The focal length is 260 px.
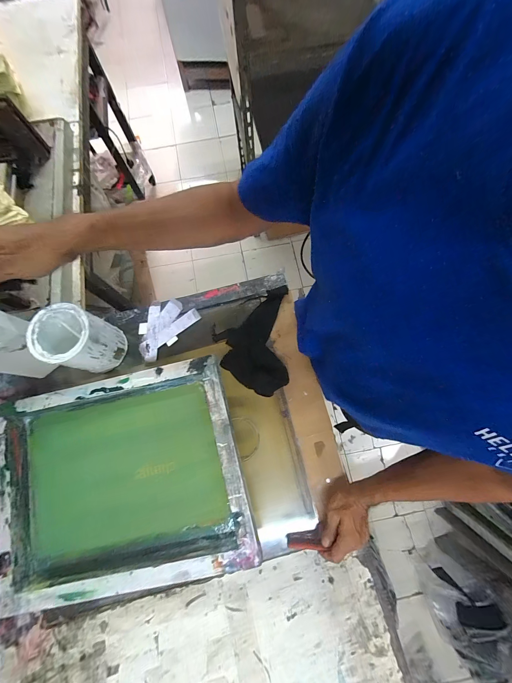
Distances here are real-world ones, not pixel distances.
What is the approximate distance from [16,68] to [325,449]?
1356 millimetres

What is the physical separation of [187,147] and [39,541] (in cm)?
198.0

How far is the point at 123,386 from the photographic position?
1.688 ft

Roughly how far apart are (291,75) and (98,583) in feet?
5.16

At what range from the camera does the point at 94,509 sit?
0.50 metres

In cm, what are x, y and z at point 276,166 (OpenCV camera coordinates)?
(2.3, -19.8, 29.5)

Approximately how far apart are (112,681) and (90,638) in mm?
77

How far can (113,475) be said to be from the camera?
51.4 cm

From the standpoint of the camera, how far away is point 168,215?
342 mm

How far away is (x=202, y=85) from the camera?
175.7cm

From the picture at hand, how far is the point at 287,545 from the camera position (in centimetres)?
49.8

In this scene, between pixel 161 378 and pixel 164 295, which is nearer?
pixel 161 378

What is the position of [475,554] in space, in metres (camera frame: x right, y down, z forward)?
(0.792, 0.767, 0.943)

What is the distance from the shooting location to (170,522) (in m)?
0.48

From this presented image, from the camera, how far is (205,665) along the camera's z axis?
0.46 metres

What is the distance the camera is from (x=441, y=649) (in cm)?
102.3

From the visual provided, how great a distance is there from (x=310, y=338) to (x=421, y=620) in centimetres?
141.4

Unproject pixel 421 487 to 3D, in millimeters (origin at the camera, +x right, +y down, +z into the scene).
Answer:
(262, 230, 413)

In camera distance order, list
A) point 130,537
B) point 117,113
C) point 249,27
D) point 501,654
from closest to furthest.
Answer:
1. point 130,537
2. point 249,27
3. point 501,654
4. point 117,113

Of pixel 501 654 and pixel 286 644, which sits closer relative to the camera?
pixel 286 644

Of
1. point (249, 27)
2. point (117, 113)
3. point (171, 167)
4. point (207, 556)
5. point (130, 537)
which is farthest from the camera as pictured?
point (171, 167)

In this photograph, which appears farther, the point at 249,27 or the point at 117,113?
the point at 117,113

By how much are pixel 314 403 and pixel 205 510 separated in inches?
11.54
